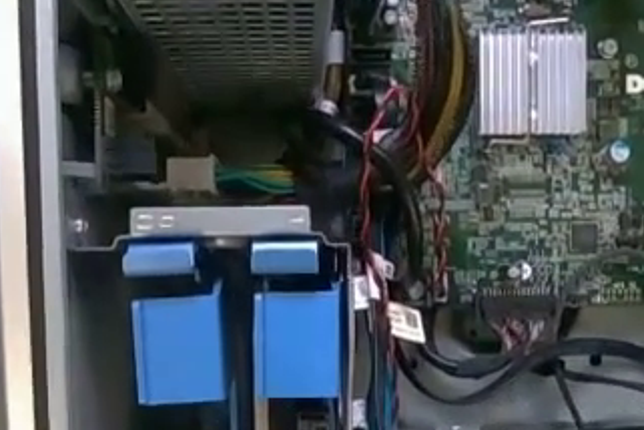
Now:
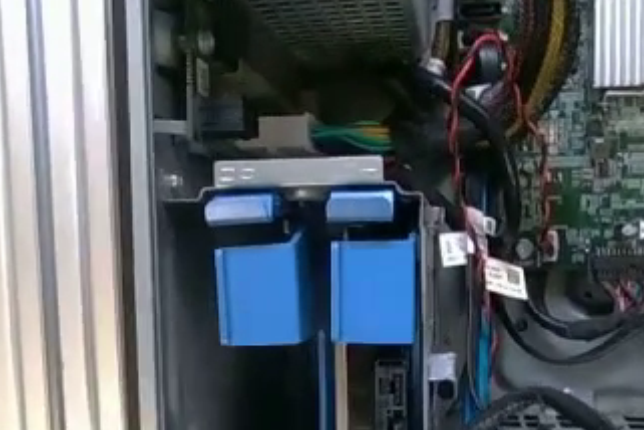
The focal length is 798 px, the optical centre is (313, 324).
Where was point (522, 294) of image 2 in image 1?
[420, 337]
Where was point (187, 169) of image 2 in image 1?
[89, 214]
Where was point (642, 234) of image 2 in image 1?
[525, 275]
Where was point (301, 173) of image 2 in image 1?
[224, 222]
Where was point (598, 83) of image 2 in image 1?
[483, 131]
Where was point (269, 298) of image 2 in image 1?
[190, 353]
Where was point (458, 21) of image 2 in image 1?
[349, 65]
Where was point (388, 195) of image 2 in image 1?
[313, 246]
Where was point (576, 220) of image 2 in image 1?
[464, 261]
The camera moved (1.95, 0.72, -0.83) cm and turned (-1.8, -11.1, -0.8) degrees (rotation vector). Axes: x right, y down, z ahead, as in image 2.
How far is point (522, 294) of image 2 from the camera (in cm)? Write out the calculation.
Match in image 1: (420, 337)
Lens distortion: small
Corrected for the turn = (420, 337) rotated by (1.8, 11.1, 0.8) degrees = (584, 315)
Shift in x = 584 - 522 = 62 px
Pixels from centre = 584 - 313 = 271 px
Depth = (focal length * move right - pixels from centre * move ahead) / shift = (798 * 1.95 - 271 * (-0.83)) / 62 = (1556.1 - (-224.93)) / 62 = 1781.03 / 62 = 28.7 cm
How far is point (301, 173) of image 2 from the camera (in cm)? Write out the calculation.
Match in image 1: (224, 222)
Lens distortion: small
Corrected for the turn = (224, 222) rotated by (1.8, 11.1, 0.8) degrees = (381, 196)
Shift in x = 381 - 301 = 80 px
Pixels from centre = 381 - 313 = 68 px
Depth = (focal length * move right - pixels from centre * move ahead) / shift = (798 * 1.95 - 68 * (-0.83)) / 80 = (1556.1 - (-56.44)) / 80 = 1612.54 / 80 = 20.2 cm
